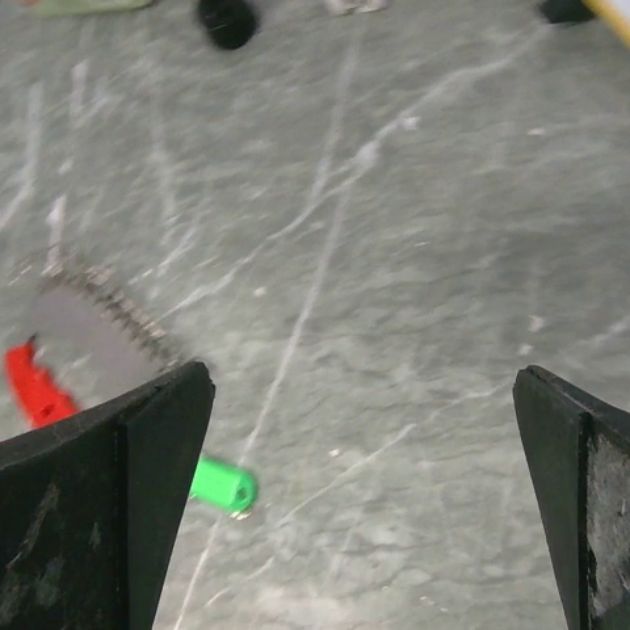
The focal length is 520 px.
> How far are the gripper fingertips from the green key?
18.4 centimeters
